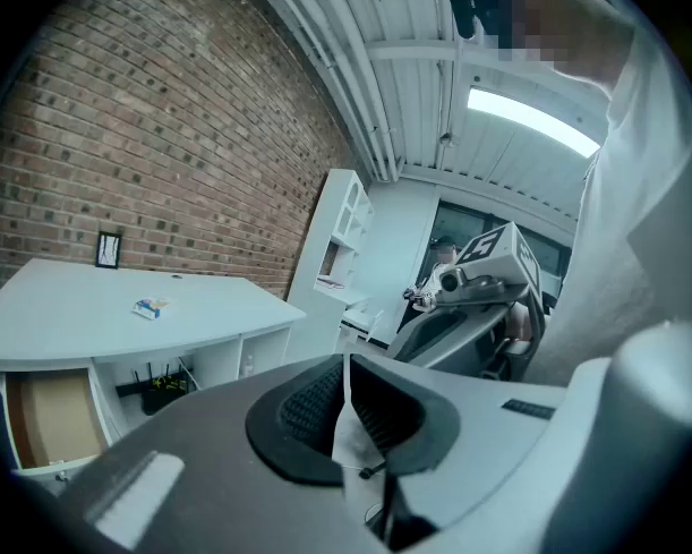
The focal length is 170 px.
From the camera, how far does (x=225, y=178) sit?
2.629 ft

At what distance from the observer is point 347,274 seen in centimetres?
226.8

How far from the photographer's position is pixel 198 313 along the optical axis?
1.661 feet

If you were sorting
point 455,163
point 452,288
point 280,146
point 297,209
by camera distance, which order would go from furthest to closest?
point 455,163 → point 297,209 → point 280,146 → point 452,288

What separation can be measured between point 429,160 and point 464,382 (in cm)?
306.4

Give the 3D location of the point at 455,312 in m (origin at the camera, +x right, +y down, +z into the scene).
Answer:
(0.105, 0.034, 0.148)

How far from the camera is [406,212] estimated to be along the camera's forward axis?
100.37 inches

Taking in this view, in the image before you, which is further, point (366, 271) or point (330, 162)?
point (366, 271)

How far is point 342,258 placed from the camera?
2282 mm

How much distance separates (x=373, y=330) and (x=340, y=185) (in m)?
1.384

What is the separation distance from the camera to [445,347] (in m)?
0.106

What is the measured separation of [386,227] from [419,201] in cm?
70.1

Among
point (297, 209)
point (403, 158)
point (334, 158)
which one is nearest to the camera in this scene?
point (297, 209)

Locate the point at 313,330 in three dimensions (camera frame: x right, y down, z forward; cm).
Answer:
(-30.5, 49.9, 154.4)

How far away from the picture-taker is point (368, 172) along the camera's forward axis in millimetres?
2526

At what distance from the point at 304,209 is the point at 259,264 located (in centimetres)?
67.1

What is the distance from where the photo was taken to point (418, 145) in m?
1.957

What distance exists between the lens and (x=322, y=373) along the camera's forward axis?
86 mm

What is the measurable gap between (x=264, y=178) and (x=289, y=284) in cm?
104.6

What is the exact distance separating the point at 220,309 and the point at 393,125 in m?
2.569

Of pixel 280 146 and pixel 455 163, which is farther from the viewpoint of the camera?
pixel 455 163

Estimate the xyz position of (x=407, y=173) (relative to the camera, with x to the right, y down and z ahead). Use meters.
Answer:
(1.008, -1.686, 2.467)

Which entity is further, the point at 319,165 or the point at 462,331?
the point at 319,165
